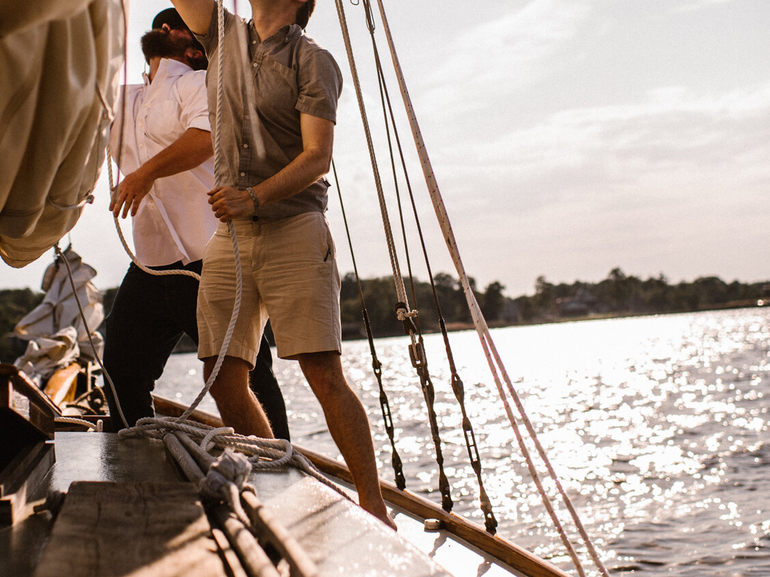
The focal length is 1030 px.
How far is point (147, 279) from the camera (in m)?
3.859
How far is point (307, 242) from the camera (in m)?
3.177
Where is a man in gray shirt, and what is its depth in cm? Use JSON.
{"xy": [273, 192], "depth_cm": 312.2}
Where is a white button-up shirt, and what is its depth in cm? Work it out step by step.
Position in the image: (179, 192)
Opposite edges: (160, 64), (173, 261)
Span in the image = sqrt((173 - 160)^2 + (261 - 64)^2) = 197 px
Real span ≈ 75.8 cm
Depth = focal length * real span / span in the image = 1030 * 75.8 / 197 = 396.3 cm
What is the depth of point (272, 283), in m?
3.149
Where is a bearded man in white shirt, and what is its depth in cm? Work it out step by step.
Position in the image: (165, 220)
Opposite edges: (149, 412), (161, 11)
Span in the image = sqrt((161 - 149)^2 + (412 - 11)^2) = 401 px
Real span ≈ 152.2 cm
Depth = focal length * real span / span in the image = 1030 * 152.2 / 401 = 390.9 cm
